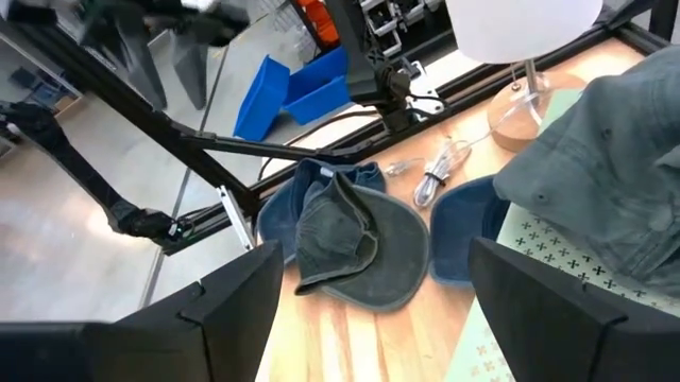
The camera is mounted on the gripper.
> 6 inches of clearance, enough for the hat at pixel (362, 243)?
no
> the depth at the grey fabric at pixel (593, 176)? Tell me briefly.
8.4 inches from the camera.
